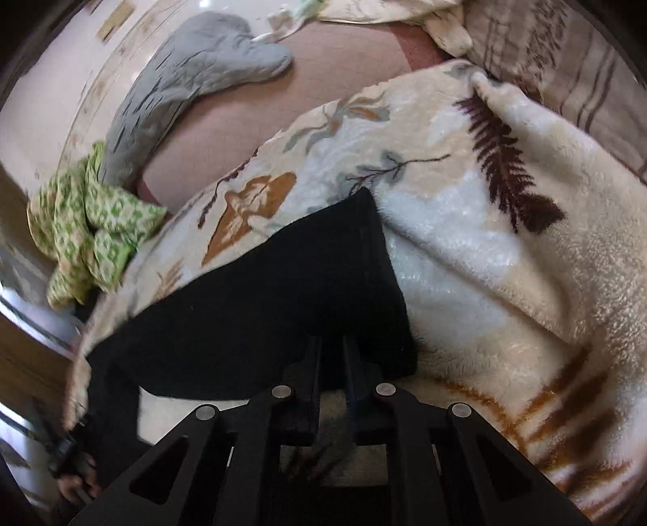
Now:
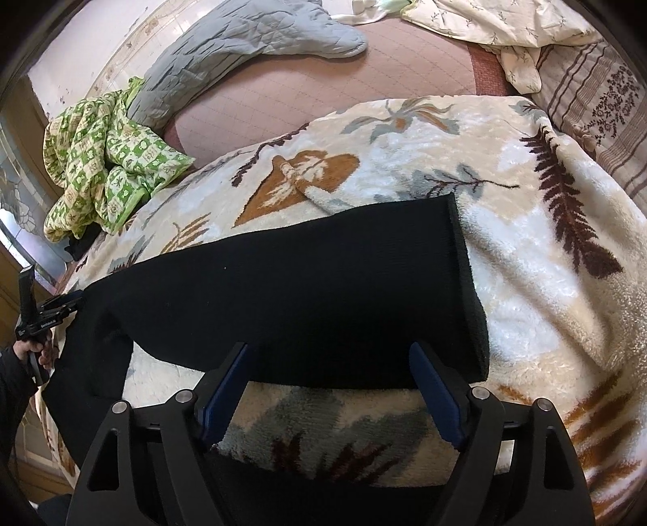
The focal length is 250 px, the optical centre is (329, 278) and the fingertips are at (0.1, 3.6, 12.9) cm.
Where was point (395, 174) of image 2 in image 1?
[324, 182]
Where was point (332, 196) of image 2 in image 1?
[269, 220]
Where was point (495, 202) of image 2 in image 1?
[417, 181]
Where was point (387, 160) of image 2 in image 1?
[318, 169]
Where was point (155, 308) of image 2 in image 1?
[148, 351]
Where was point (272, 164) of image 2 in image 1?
[226, 200]
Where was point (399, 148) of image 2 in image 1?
[327, 154]
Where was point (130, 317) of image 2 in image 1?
[132, 363]
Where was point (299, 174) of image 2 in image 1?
[246, 205]
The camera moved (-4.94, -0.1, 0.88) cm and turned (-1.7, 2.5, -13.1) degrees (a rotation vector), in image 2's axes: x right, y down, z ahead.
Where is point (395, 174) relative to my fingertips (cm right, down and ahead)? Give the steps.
Match in image 1: (324, 182)
Lens distortion: too large to triangulate
Depth ≈ 19.5 cm
Right of the camera ≈ 5.6 cm
Down from the camera ≈ -8.8 cm
From the fingertips = (right, down, depth) - fingertips = (5.6, -8.8, 19.5) - (0.1, 3.6, 12.9) = (5.5, -12.4, 6.6) cm
Would the fingertips close on that exact spot? no
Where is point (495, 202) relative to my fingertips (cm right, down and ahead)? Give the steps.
Match in image 1: (417, 181)
Lens distortion: too large to triangulate
Depth ≈ 13.8 cm
Right of the camera ≈ 11.3 cm
Down from the camera ≈ -5.2 cm
From the fingertips = (right, down, depth) - fingertips = (11.3, -5.2, 13.8) - (0.1, 3.6, 12.9) = (11.2, -8.8, 0.9) cm
Would the fingertips close on that exact spot? no
